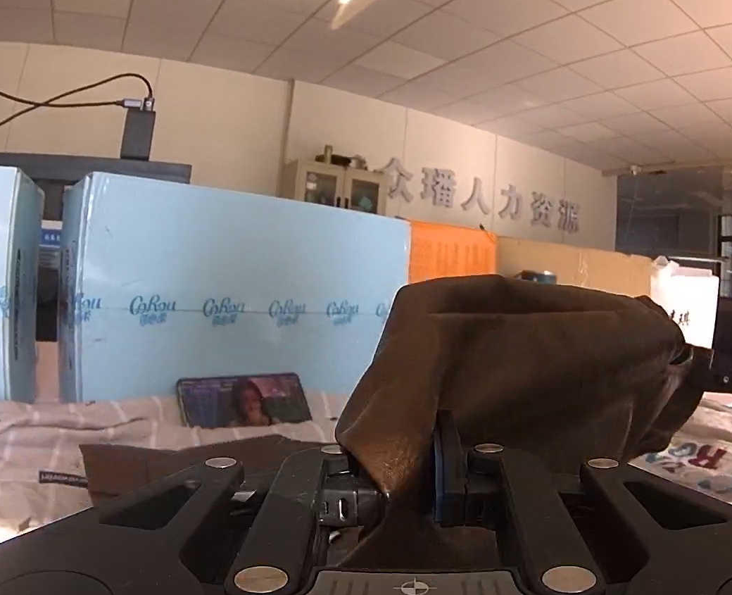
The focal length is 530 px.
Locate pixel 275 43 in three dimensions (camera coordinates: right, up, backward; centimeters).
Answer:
(-72.6, 193.1, -365.8)

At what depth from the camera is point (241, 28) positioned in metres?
3.41

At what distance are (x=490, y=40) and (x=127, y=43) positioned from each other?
2.81 metres

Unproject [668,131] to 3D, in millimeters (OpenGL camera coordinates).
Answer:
(2960, 1668, -4407)

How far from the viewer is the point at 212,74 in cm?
409.8

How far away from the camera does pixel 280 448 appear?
0.46m

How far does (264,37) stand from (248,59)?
0.45 m

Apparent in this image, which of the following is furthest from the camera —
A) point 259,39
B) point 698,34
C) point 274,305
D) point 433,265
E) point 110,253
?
point 259,39

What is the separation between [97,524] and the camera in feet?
0.23

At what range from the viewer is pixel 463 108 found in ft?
15.85

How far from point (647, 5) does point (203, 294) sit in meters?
3.14

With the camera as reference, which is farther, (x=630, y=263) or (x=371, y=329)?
(x=630, y=263)

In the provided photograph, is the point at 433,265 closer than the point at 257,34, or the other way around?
the point at 433,265

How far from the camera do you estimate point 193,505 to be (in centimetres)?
7.9

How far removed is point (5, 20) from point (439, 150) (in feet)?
13.90

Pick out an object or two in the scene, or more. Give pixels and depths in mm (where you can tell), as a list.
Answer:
- dark brown garment (521,370)
- phone (243,398): 598 mm

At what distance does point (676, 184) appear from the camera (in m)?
5.52

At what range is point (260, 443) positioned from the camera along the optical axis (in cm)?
46.8
